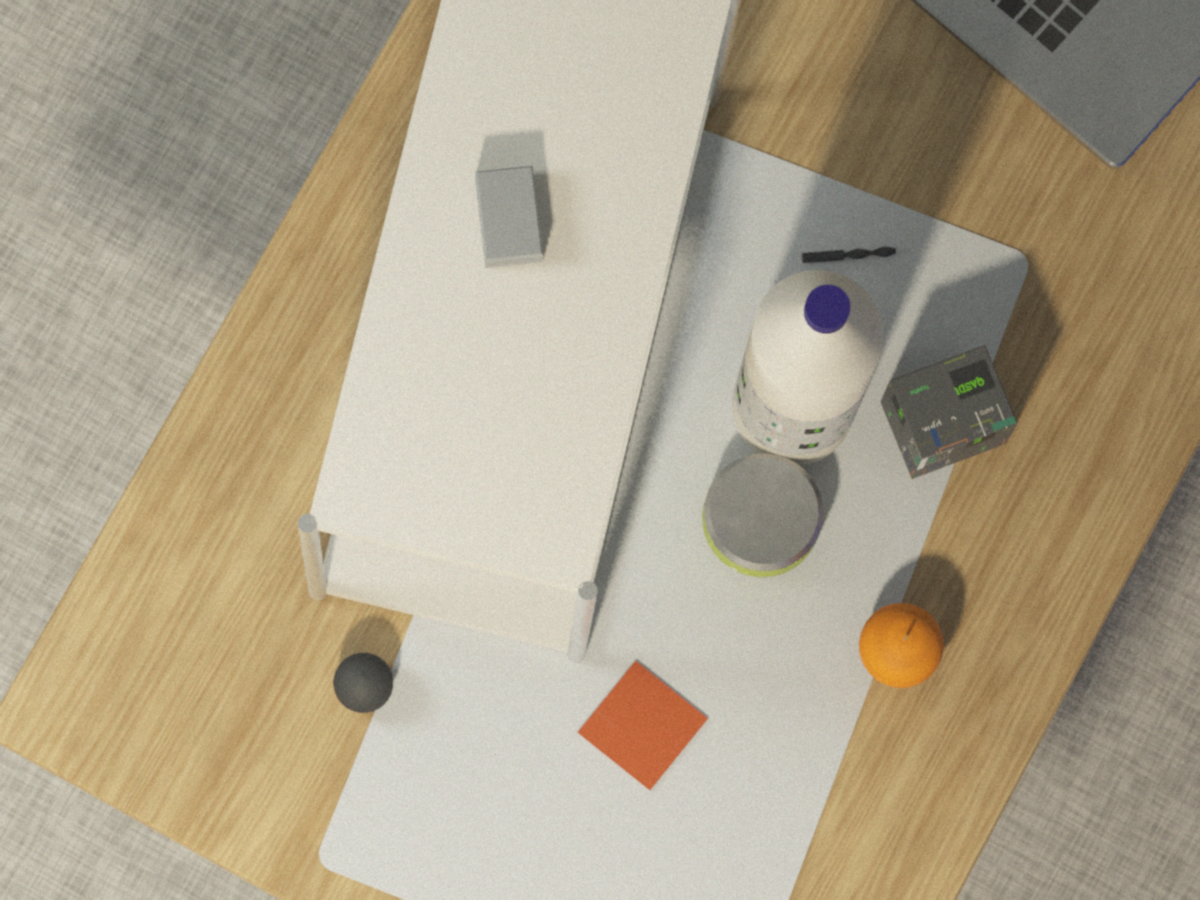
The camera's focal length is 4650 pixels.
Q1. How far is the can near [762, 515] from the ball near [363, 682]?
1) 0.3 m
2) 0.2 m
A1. 1

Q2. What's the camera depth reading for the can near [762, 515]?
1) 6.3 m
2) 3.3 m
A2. 2

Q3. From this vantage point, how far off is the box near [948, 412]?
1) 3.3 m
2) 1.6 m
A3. 1

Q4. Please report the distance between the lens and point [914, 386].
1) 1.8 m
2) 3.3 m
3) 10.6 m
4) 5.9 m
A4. 2

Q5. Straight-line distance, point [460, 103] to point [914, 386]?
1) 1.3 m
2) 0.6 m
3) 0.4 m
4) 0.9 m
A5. 3

